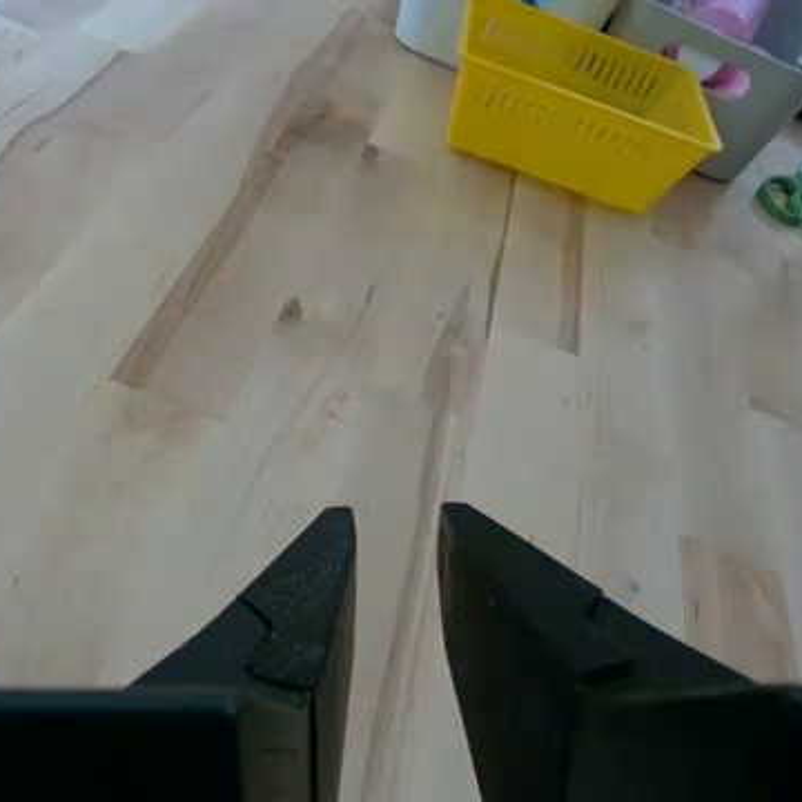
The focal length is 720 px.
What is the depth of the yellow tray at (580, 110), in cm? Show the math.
Physical size ≈ 14.0 cm
Edges: (462, 65), (704, 155)
Size in pixels = √((704 - 462)² + (155 - 65)²) = 258 px
Depth = focal length × physical size / size in pixels = 720 × 14.0 / 258 = 39.1 cm
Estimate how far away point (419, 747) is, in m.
0.20
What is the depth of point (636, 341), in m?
0.35
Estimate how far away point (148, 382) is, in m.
0.26
